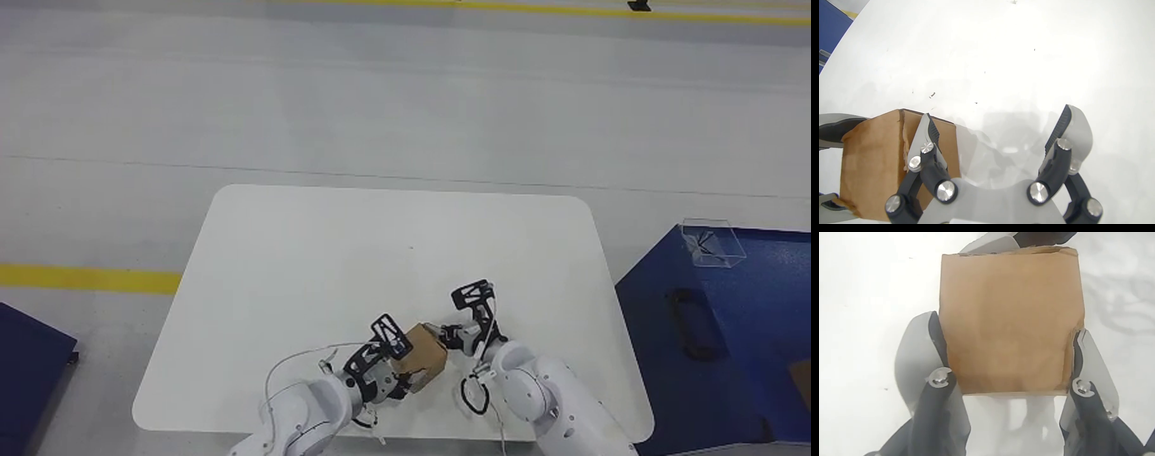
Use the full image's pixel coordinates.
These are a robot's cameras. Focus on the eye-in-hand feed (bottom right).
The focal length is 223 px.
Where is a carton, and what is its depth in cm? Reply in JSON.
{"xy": [1010, 311], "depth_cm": 11.7}
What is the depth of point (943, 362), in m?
0.10
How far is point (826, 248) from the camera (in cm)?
22.9
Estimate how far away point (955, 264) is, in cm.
12.5
